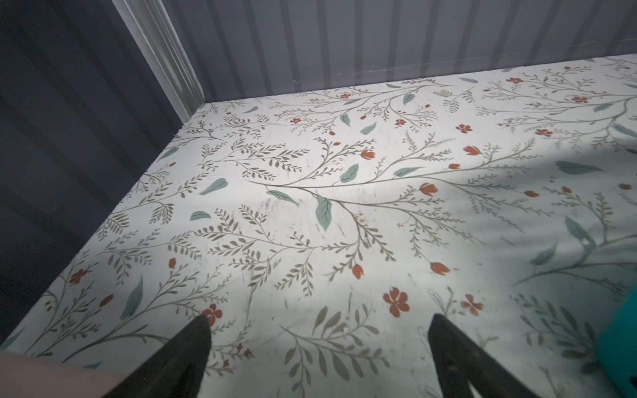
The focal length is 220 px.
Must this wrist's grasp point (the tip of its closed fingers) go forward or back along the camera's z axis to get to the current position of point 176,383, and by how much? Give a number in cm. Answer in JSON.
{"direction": "back", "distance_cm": 1.7}

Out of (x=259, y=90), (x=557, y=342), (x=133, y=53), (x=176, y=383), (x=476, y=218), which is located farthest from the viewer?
(x=259, y=90)

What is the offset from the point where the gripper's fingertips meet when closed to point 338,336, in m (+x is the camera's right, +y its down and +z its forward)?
(0.012, 0.029, 0.043)

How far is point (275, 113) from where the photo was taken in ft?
1.12

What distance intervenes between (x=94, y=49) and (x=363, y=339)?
423 mm

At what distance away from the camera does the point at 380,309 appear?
14.4 cm

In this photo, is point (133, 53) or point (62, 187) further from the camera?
point (133, 53)

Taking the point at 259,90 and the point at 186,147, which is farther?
the point at 259,90

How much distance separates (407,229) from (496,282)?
6.3 cm

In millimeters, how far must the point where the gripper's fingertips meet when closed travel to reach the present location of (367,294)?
66

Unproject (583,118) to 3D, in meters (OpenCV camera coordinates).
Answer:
(0.286, -0.081, 0.240)

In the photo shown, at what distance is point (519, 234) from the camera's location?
0.541ft

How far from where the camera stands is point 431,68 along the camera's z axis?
1.268ft

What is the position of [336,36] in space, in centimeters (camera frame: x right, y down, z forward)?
(2.8, -24.3, 35.8)

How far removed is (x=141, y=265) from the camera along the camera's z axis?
192 mm

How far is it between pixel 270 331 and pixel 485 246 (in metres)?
0.16

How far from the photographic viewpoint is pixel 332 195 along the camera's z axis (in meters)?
0.22

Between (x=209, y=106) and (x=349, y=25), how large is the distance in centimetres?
26.1

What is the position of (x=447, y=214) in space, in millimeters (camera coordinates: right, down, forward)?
(106, 12, 185)

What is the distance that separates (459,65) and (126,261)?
1.709ft

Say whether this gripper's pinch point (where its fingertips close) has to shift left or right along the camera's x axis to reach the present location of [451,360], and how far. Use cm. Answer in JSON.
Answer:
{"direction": "right", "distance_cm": 4.7}

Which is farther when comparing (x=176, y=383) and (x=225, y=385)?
(x=225, y=385)

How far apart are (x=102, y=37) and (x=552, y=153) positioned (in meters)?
0.53

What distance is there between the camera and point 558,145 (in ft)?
0.72

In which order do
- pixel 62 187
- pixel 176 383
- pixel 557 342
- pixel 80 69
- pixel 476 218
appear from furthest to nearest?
1. pixel 80 69
2. pixel 62 187
3. pixel 476 218
4. pixel 557 342
5. pixel 176 383

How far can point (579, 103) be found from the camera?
0.26m

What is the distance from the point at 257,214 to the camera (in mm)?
213
